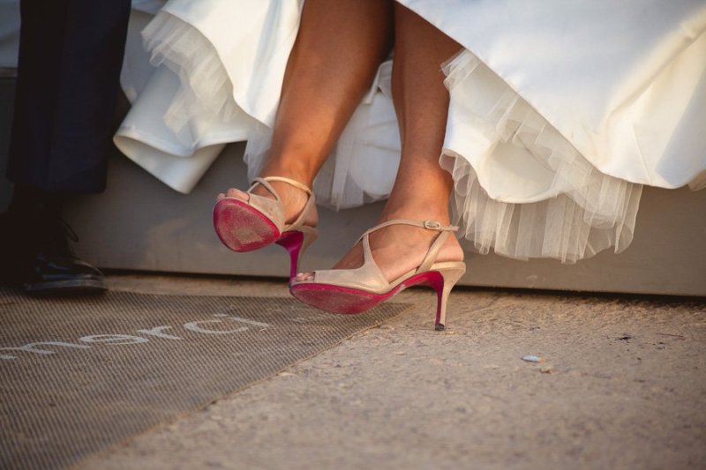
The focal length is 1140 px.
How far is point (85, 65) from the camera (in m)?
1.625
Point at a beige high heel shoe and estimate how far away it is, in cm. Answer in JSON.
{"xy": [376, 284], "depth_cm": 139.8}
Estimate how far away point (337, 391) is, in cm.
123.2
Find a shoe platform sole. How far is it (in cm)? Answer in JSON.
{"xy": [243, 226], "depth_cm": 140.2}
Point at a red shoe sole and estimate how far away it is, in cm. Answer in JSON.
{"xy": [355, 296], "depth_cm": 139.1}
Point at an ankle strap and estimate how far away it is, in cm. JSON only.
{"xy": [413, 223], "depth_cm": 143.7}
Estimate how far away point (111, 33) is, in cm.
163.8
